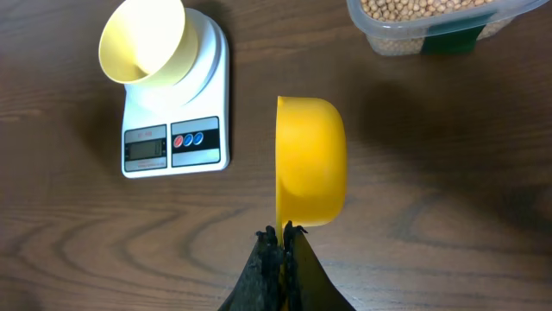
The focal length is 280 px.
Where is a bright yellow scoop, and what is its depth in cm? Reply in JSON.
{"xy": [311, 147], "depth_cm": 10.1}
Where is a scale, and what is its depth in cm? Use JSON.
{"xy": [175, 119], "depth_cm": 34.4}
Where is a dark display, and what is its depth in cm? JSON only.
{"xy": [147, 149], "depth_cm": 35.2}
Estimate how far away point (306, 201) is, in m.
0.10
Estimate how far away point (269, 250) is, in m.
0.08
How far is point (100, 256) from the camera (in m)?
0.36
